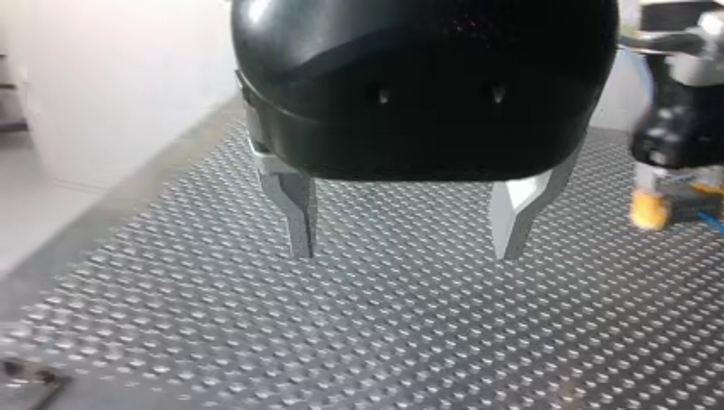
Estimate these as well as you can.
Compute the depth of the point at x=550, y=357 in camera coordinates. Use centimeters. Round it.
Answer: 42 cm
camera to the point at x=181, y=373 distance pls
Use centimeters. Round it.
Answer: 39 cm
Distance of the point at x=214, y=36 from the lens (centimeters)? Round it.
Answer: 140 cm
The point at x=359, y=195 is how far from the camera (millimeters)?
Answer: 620 mm
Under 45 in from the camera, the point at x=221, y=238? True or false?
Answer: true
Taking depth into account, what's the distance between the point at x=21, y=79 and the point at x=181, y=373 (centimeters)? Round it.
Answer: 166 cm
